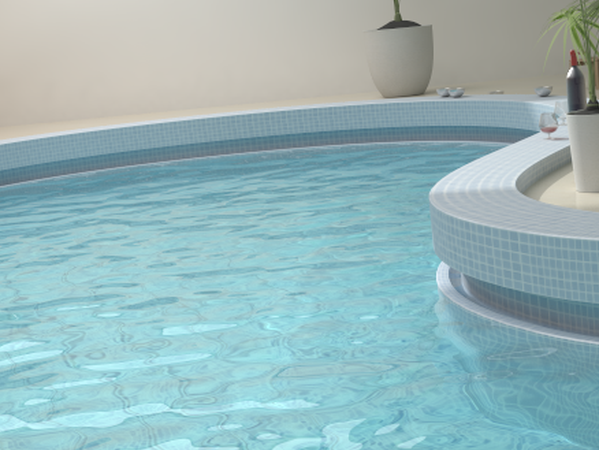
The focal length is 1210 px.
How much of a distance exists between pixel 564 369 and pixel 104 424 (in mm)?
1326

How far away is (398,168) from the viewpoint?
27.1 feet

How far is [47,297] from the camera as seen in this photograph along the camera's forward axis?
17.5 feet

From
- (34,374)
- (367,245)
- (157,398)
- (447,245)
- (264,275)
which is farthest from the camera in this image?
(367,245)

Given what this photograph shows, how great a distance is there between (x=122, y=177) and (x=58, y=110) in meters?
3.51

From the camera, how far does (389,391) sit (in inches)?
138

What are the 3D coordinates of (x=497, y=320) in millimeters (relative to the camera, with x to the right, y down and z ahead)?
(672, 325, 4113)

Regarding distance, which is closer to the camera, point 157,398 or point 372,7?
point 157,398

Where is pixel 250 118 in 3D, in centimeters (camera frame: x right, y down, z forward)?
(-40, -89, 1015)

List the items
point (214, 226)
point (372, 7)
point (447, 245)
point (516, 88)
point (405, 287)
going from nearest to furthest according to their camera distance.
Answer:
point (447, 245) < point (405, 287) < point (214, 226) < point (516, 88) < point (372, 7)

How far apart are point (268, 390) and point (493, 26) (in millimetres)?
9153

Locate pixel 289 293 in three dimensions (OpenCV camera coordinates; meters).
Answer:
(-0.04, 0.27, 4.89)

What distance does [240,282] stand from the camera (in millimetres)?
5195

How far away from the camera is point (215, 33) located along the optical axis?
1243 centimetres

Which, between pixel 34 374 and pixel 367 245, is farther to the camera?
pixel 367 245

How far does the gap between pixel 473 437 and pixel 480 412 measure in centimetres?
18

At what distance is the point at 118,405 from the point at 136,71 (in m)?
9.19

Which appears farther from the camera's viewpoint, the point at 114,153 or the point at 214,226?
the point at 114,153

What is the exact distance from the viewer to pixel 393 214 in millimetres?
6480

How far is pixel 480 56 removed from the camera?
12.3 m

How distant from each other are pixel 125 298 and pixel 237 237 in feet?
4.12

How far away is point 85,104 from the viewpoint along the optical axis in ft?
41.5

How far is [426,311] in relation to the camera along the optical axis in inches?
172
